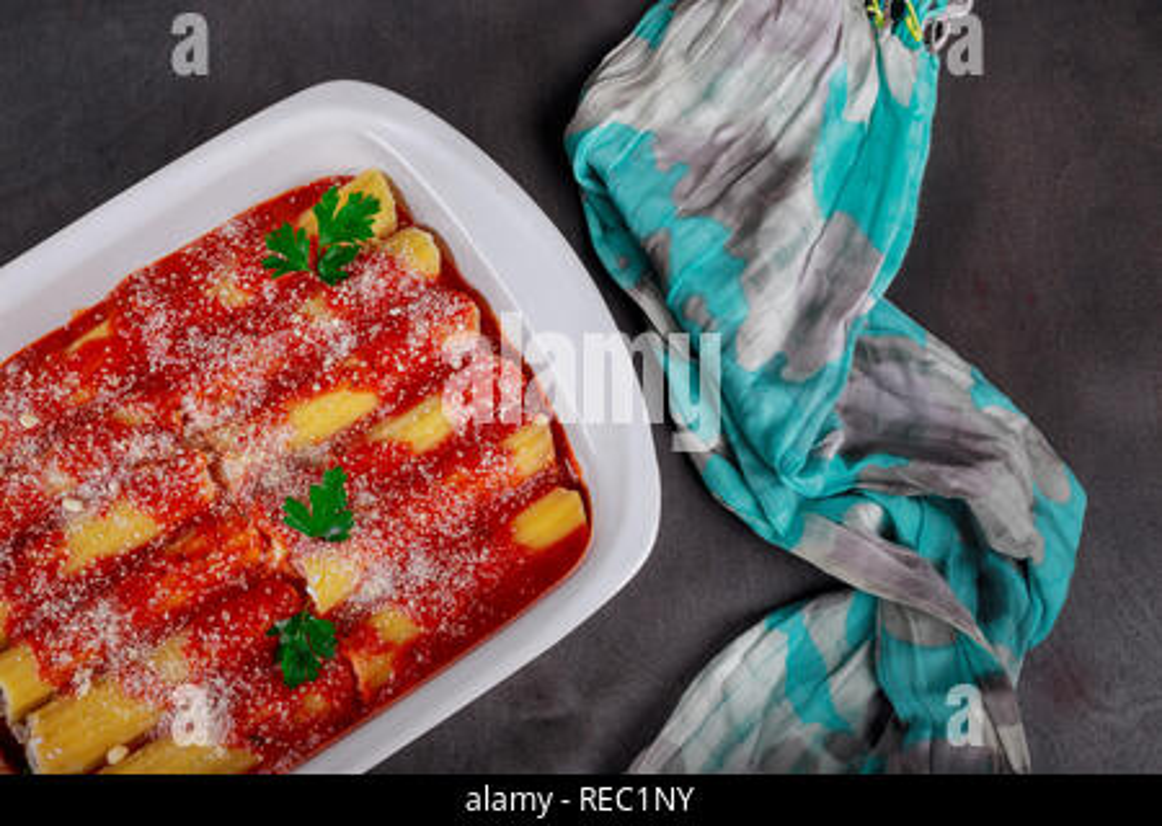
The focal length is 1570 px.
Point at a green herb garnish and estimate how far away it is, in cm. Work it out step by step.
Position in the image: (329, 238)
Opposite edges: (272, 274), (378, 202)
Apparent span = √((378 - 272)² + (274 - 202)²) = 128 px
Physical span ≈ 5.3 cm
Distance from the camera = focal length × physical span / apparent span = 1570 × 5.3 / 128 = 65.0 cm
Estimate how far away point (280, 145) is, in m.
0.65
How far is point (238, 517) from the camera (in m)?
0.64
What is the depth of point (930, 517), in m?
0.68
